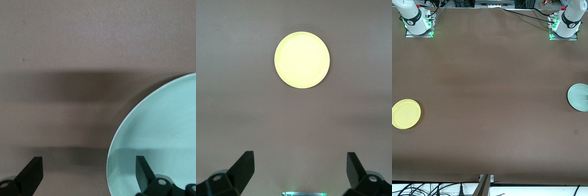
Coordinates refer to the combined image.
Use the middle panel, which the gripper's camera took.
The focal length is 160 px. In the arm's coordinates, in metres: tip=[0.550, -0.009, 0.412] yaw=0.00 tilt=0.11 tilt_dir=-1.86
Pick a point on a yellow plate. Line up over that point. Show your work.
Yellow plate: at (302, 59)
Spot straight below the gripper: (312, 89)
Gap right in the image ≈ -0.030 m
Gap up in the image ≈ 0.106 m
Image right, in the arm's axes = (cos(yaw), sin(yaw)) = (cos(0.00), sin(0.00)) = (1.000, 0.000)
Image up, in the arm's axes = (-sin(yaw), cos(yaw)) = (0.000, 1.000)
Move = gap right × image right + gap up × image up = -0.030 × (1.000, 0.000) + 0.106 × (0.000, 1.000) = (-0.030, 0.106) m
Goal = tip + move = (0.550, -0.009) + (-0.030, 0.106) = (0.520, 0.097) m
Length of the move = √((-0.030)² + 0.106²) = 0.110 m
Lined up before the move (within 0.02 m)? 0.110 ≥ 0.02, so no
